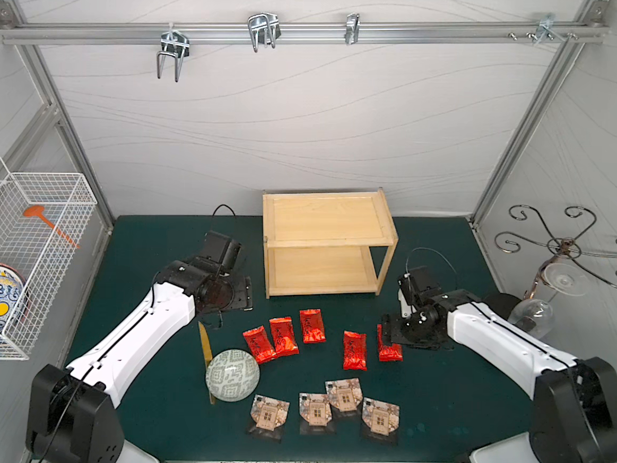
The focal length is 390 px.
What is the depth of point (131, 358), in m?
0.47
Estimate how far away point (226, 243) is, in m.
0.66
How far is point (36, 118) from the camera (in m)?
0.90
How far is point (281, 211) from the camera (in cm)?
96.5
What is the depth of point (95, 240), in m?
1.22
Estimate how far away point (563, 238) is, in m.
0.73
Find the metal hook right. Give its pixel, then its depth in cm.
(545, 29), 78.0 cm
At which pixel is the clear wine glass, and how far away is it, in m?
(567, 279), 0.669 m
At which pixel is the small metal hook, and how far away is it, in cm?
(353, 32), 79.6 cm
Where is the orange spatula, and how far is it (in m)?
(33, 211), 0.803 m
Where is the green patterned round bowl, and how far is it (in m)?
(233, 375), 0.903 m
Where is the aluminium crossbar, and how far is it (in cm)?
(305, 32), 79.9 cm
